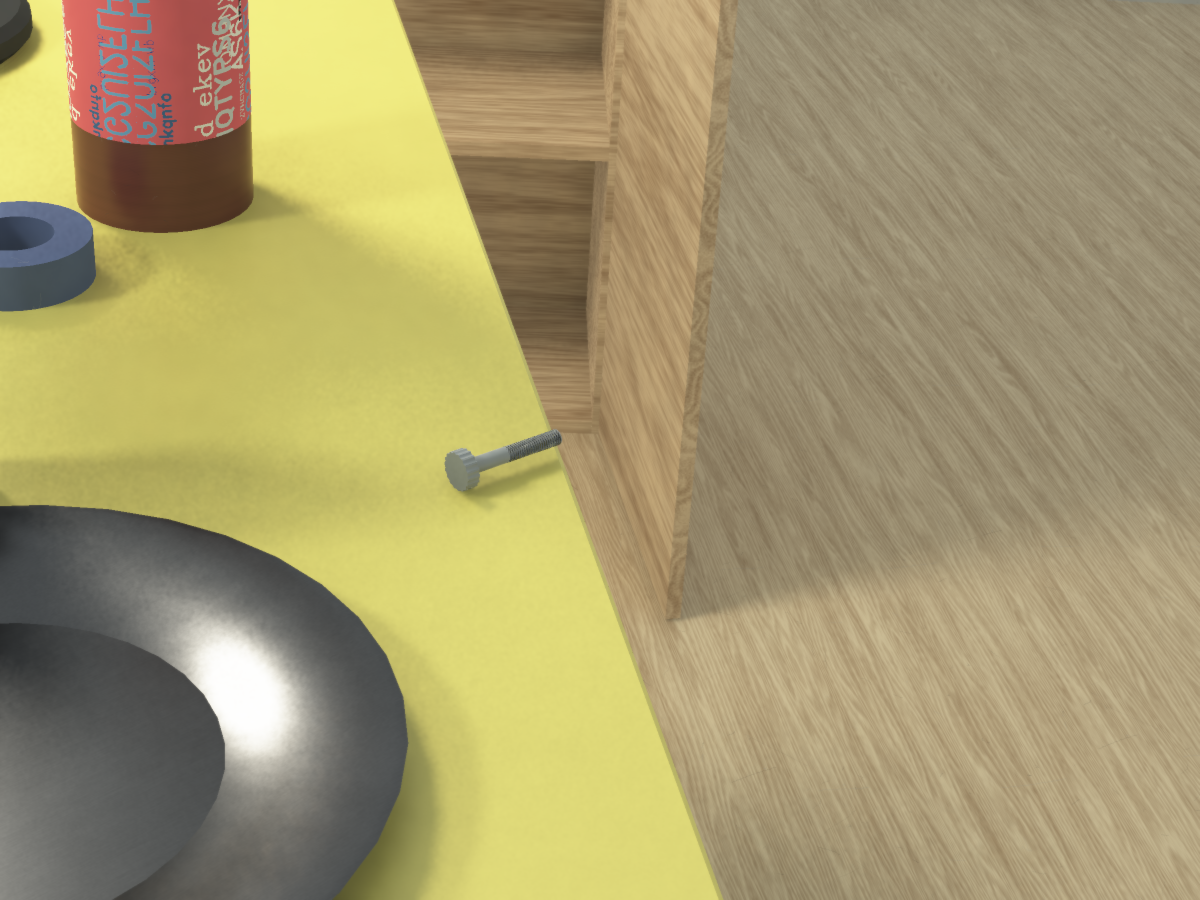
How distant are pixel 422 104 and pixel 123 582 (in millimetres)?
438

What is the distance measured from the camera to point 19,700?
0.61 metres

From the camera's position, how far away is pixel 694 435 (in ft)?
6.02

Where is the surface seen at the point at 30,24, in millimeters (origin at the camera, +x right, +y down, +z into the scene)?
(-288, -215, 1072)

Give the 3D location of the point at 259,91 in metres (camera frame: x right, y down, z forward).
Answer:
(-0.167, -0.176, 1.038)

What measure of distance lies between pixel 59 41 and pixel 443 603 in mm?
532

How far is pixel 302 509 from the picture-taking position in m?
0.72

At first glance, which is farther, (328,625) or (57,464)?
(57,464)

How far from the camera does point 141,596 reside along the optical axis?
25.66 inches

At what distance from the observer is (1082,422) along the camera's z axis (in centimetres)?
229.8

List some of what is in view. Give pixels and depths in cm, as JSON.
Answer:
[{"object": "bolt", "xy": [471, 466], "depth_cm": 72.5}]

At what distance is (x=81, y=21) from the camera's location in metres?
0.86

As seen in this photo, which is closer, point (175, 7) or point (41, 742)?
point (41, 742)

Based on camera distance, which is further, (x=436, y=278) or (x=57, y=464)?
(x=436, y=278)

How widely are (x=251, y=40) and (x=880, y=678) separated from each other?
0.98m

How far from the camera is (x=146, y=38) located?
2.790ft

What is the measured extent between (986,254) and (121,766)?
2180mm

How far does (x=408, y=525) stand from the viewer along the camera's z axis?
2.336ft
